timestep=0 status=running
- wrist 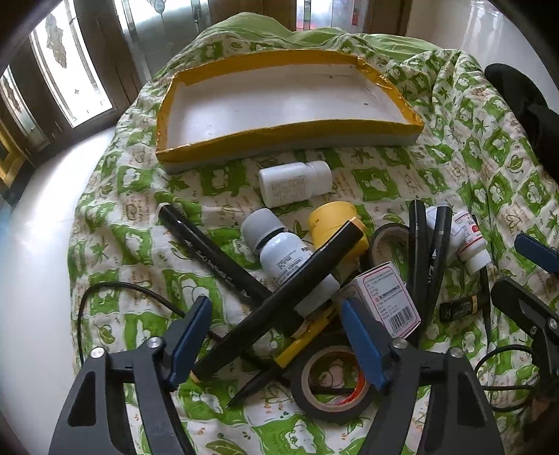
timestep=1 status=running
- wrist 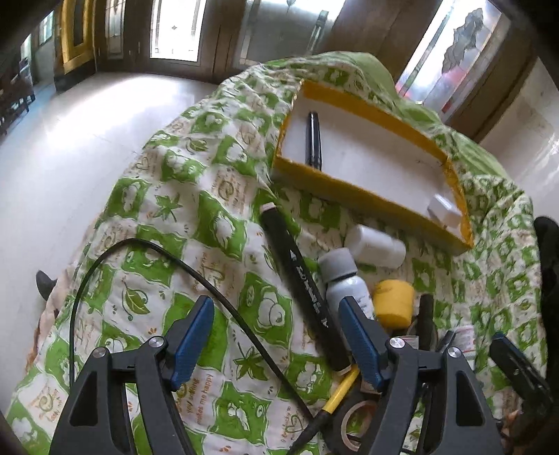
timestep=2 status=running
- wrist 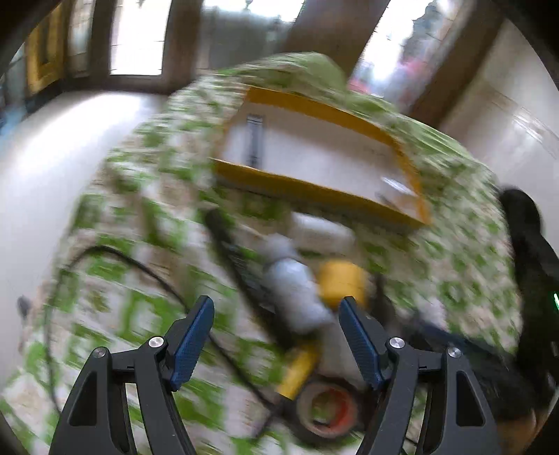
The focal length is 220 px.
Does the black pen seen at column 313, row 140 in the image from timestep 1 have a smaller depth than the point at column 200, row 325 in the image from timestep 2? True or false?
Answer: False
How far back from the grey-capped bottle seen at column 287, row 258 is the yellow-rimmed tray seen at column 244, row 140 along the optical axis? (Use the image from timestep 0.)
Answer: 3.1 cm
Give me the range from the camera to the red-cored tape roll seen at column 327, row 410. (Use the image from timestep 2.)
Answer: 13.8 cm
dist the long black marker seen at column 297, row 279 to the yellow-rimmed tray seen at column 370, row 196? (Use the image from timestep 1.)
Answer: 10.4 cm
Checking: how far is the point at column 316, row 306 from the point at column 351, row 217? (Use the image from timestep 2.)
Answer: 13.3 cm
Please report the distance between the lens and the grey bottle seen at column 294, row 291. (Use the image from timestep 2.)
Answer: 15.9 cm
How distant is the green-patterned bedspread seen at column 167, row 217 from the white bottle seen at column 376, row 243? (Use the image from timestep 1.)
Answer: 17.4 cm
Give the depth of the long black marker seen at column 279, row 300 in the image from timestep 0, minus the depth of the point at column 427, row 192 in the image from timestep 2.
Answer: -22.5 cm
